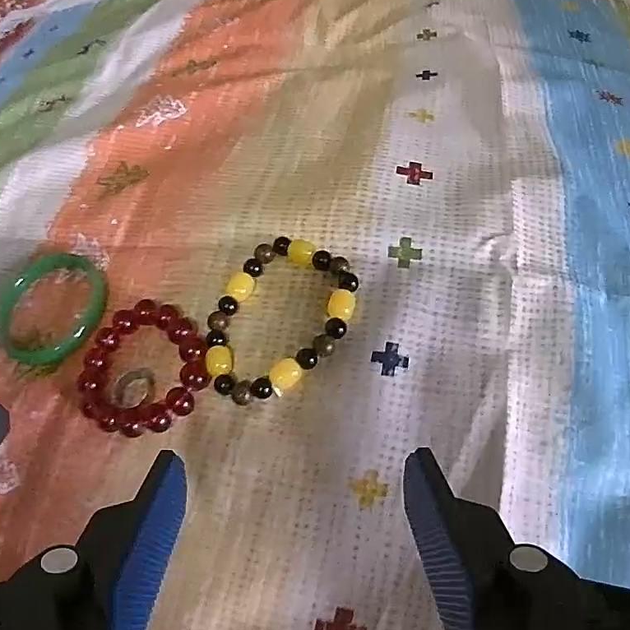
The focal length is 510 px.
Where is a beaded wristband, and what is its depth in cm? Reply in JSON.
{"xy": [220, 363], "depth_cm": 22.6}
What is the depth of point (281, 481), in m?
0.202
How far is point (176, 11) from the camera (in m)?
0.424
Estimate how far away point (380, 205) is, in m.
0.257
